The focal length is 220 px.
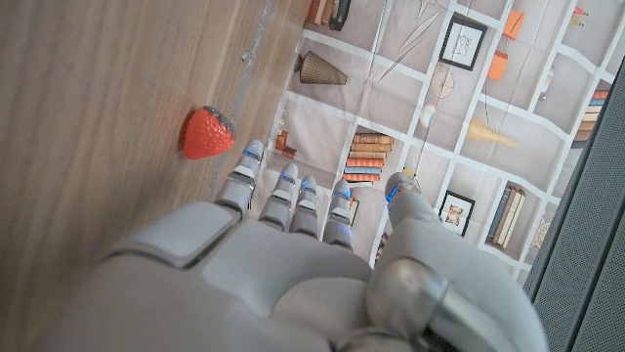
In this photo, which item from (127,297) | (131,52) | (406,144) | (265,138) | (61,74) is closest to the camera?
(127,297)

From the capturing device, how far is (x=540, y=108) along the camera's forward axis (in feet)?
1.949

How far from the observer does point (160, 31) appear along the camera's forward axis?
13.9 centimetres

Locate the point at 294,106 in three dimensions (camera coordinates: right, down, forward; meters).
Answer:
(-0.057, -0.185, 0.559)

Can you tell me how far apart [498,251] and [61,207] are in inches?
34.59

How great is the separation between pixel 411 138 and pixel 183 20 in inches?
21.87

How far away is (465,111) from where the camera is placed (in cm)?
58.4

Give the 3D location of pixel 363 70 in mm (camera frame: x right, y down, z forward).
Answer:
(121, -268, 558)

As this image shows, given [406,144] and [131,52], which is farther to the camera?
[406,144]

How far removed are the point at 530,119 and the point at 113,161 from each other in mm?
865

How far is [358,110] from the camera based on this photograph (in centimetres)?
56.9

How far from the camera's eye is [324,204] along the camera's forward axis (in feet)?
1.949

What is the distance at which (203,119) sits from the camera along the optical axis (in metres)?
0.190

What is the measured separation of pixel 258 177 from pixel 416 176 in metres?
0.431

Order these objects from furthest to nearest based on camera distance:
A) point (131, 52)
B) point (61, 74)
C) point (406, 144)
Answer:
point (406, 144) > point (131, 52) > point (61, 74)

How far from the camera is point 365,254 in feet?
2.037

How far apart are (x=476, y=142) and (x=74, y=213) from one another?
0.754 m

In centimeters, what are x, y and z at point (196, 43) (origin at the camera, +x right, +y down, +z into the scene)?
(-9.8, -10.5, 17.7)

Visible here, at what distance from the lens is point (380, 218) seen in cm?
61.0

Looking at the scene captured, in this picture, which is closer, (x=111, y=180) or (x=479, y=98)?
(x=111, y=180)

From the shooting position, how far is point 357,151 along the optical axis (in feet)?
1.907

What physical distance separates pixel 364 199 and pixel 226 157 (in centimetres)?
39.4

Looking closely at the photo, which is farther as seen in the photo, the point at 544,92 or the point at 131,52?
the point at 544,92
